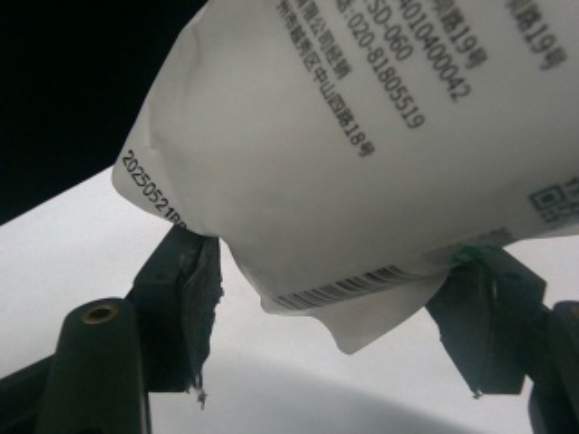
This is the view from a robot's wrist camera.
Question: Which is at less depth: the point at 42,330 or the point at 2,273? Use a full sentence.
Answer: Of the point at 42,330 and the point at 2,273, the camera is closer to the point at 42,330.

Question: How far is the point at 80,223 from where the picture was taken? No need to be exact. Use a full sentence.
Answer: From the lens, the point at 80,223 is about 31 cm away.

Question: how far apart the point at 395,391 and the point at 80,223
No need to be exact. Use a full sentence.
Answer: From the point at 395,391 to the point at 80,223 it is 27 cm.

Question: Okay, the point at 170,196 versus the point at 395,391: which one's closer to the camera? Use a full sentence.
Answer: Checking the point at 170,196 against the point at 395,391, the one with less depth is the point at 170,196.

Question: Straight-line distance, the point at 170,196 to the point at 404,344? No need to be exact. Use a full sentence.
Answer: In the real scene, the point at 170,196 and the point at 404,344 are separated by 12 cm, point to point.

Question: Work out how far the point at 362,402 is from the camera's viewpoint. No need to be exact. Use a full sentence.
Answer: The range from the camera to the point at 362,402 is 14 cm.

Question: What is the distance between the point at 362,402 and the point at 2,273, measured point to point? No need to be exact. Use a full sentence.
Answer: Measured point to point, the point at 362,402 and the point at 2,273 are 26 cm apart.

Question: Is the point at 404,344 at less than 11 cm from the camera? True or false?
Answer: False

